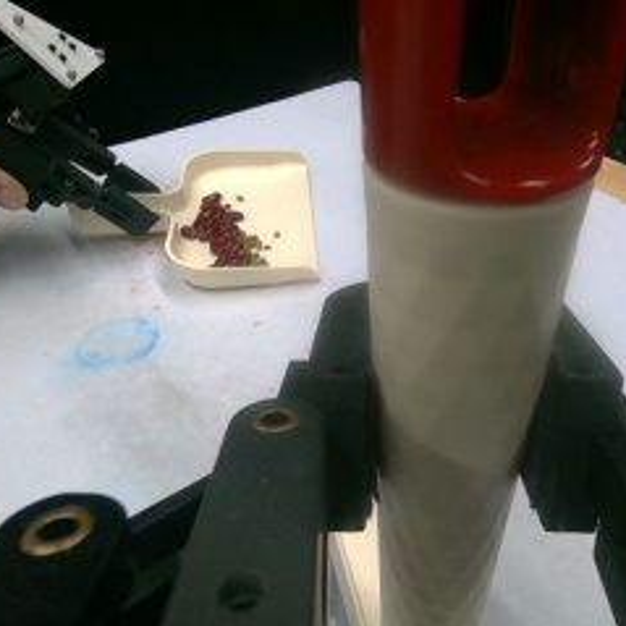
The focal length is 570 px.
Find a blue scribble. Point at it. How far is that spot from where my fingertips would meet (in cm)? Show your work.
Where the fingertips would meet: at (437, 347), depth ~ 11.2 cm
Blue scribble: at (121, 341), depth ~ 35.3 cm
Forward = object depth - fingertip depth = 35.3 - 11.2 = 24.1 cm
Right of the fingertips ~ -17.7 cm
Down from the fingertips ~ 1.1 cm
Total distance = sqrt(forward**2 + right**2 + down**2) = sqrt(24.1**2 + (-17.7)**2 + 1.1**2) = 29.9 cm
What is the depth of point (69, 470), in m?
0.283
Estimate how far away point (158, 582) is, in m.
0.062
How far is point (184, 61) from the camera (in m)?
1.213
